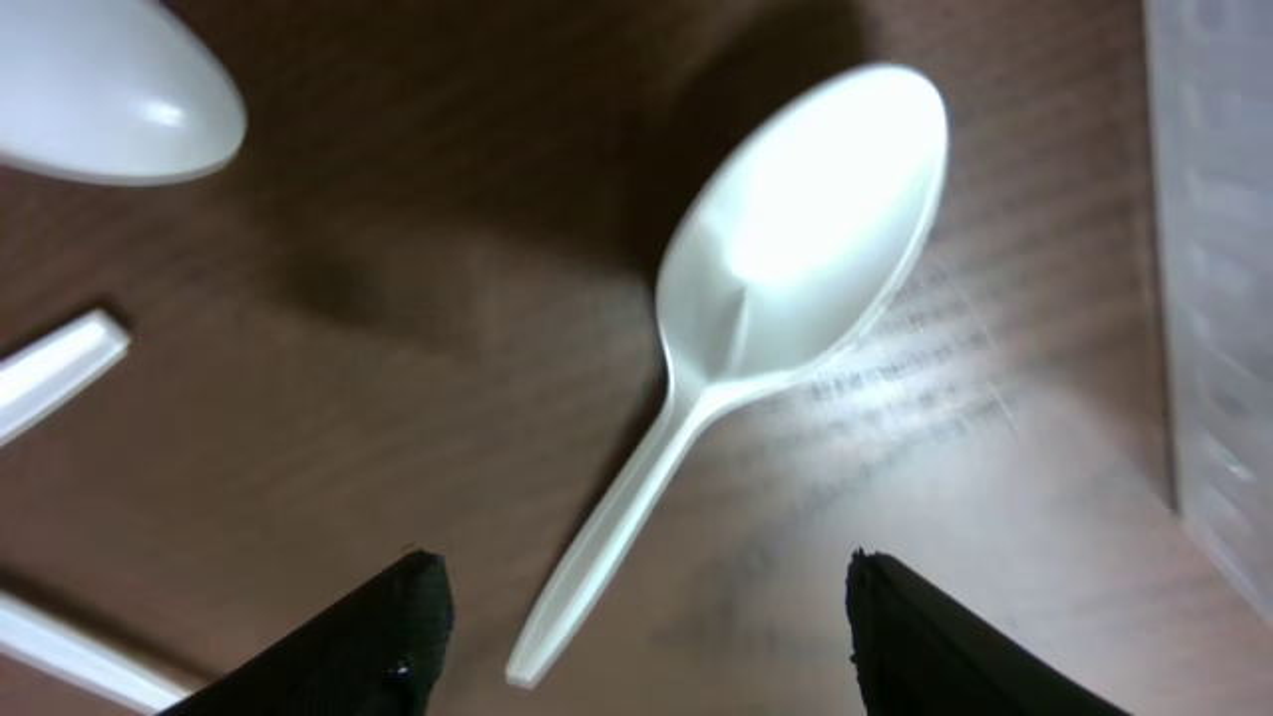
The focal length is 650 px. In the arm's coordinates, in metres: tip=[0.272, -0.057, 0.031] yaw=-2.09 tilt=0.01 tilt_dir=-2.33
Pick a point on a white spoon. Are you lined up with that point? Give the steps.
White spoon: pixel (122, 106)
Going straight down, the gripper lands at: (634, 425)
Error right in the picture ≈ -0.083 m
Error up in the picture ≈ 0.062 m
Picture right, in the arm's axes = (cos(yaw), sin(yaw)) = (cos(-2.09), sin(-2.09)) = (-0.496, -0.868)
Picture up, in the arm's axes = (-sin(yaw), cos(yaw)) = (0.868, -0.496)
Move = error right × picture right + error up × picture up = -0.083 × (-0.496, -0.868) + 0.062 × (0.868, -0.496) = (0.095, 0.041) m
Goal = tip + move = (0.272, -0.057) + (0.095, 0.041) = (0.367, -0.016) m
Length of the move = √(0.095² + 0.041²) = 0.103 m
Lined up (within 0.02 m)? 0.103 ≥ 0.02, so no
